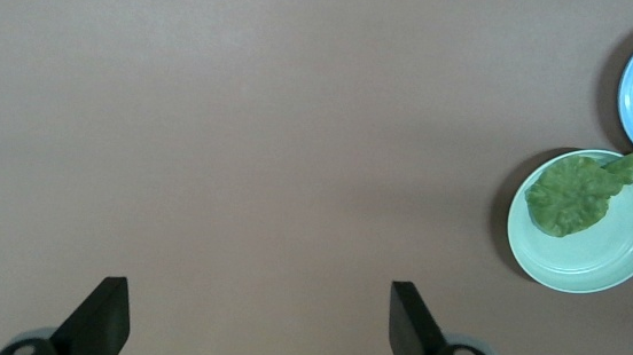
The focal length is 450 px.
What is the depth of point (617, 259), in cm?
59.7
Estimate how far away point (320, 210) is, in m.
0.625
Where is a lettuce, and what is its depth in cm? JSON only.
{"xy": [573, 192], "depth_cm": 58.4}
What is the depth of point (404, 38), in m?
0.579
